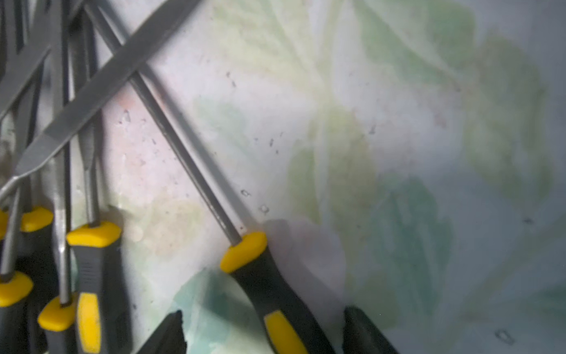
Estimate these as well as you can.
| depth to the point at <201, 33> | 8.4 centimeters |
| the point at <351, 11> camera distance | 7.9 centimeters |
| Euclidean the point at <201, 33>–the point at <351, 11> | 4.6 centimeters |
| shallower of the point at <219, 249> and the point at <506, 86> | The point at <506, 86> |
